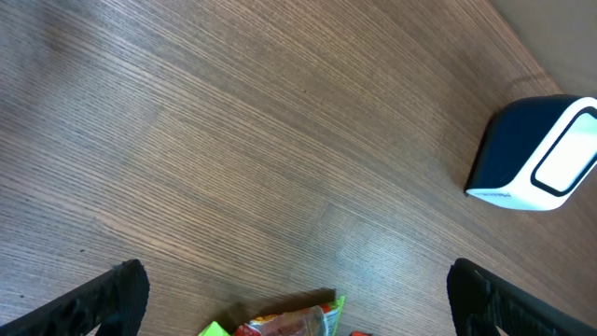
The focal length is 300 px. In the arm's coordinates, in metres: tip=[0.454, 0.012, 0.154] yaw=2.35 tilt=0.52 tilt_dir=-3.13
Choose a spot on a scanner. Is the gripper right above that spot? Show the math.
Scanner: at (540, 153)
Where the gripper would land: (223, 192)
Error right in the image: about 0.276 m
Error up in the image: about 0.035 m
Image right, in the arm's axes = (cos(yaw), sin(yaw)) = (cos(2.35), sin(2.35)) = (-0.703, 0.711)
Image up, in the arm's axes = (-sin(yaw), cos(yaw)) = (-0.711, -0.703)
Move = error right * image right + error up * image up = 0.276 * (-0.703, 0.711) + 0.035 * (-0.711, -0.703) = (-0.219, 0.172) m
New position = tip + move = (0.454, 0.012) + (-0.219, 0.172) = (0.235, 0.184) m
Length of the move = sqrt((-0.219)^2 + 0.172^2) = 0.278 m
Lined up (within 0.02 m)? 0.278 >= 0.02, so no
